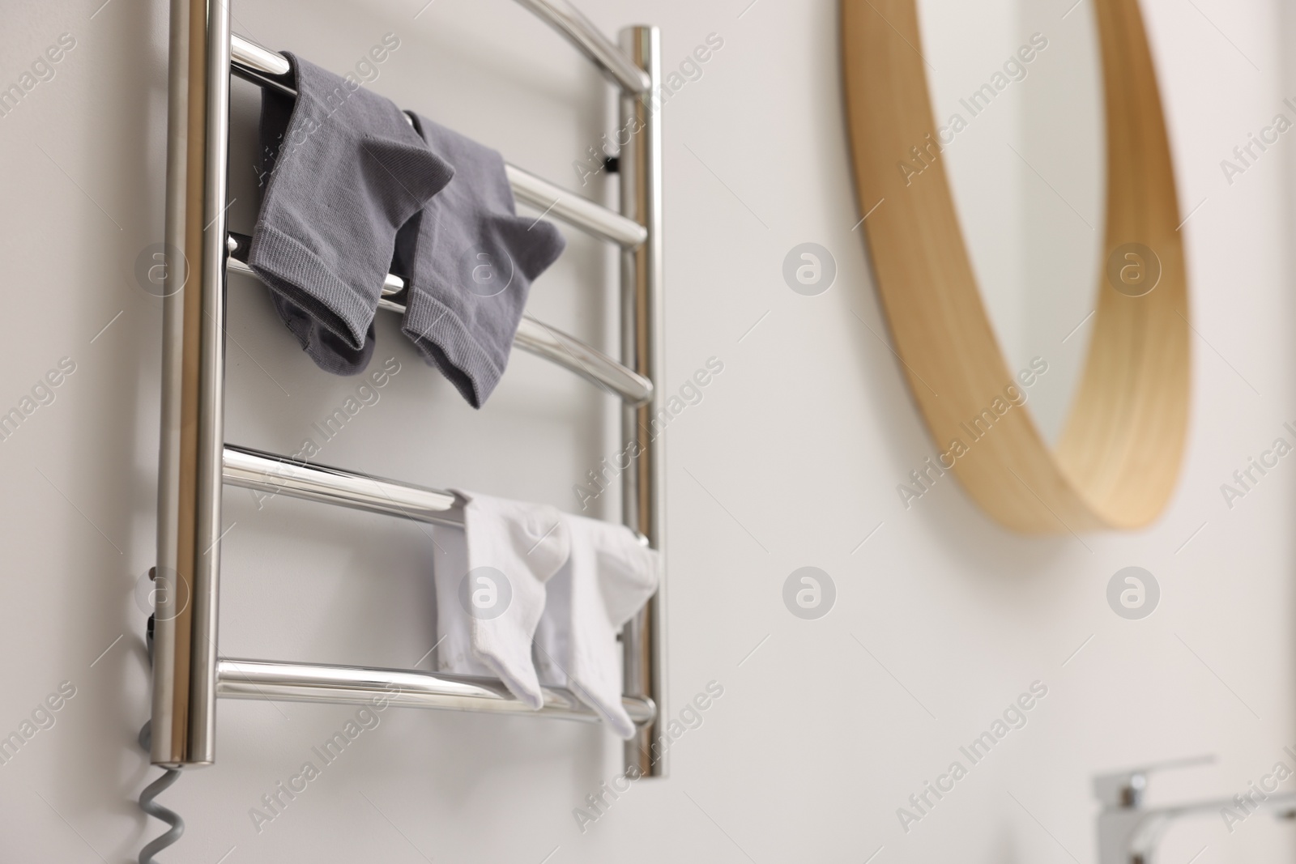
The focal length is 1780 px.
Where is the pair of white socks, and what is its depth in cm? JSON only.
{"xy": [539, 602], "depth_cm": 113.4}
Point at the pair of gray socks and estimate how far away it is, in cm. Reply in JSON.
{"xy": [382, 220], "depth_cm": 105.1}
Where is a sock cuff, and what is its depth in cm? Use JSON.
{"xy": [315, 274], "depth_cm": 99.1}
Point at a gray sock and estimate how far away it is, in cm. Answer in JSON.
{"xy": [336, 207], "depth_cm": 102.4}
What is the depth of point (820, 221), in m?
1.613
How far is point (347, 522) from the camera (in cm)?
110.7
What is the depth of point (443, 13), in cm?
122.3
